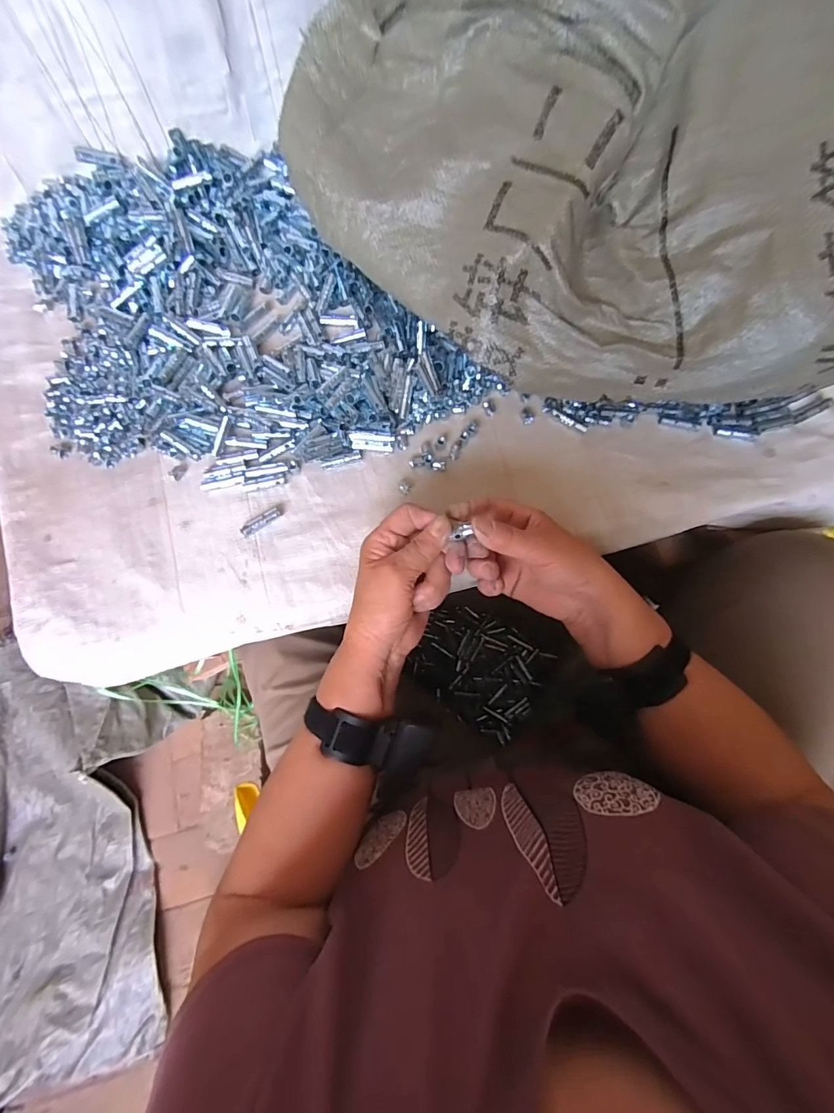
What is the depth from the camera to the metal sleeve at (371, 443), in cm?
47.7
